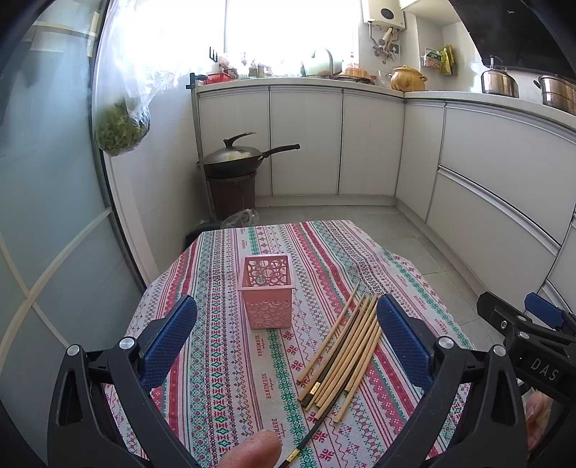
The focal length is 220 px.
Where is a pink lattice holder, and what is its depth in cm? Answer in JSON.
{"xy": [273, 304], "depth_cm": 30.8}
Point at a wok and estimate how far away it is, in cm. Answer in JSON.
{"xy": [230, 161], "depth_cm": 88.9}
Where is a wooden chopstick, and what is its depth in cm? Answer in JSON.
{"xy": [301, 377], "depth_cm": 26.0}
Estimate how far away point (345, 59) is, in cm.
131.8
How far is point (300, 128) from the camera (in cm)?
111.7
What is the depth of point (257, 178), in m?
1.26
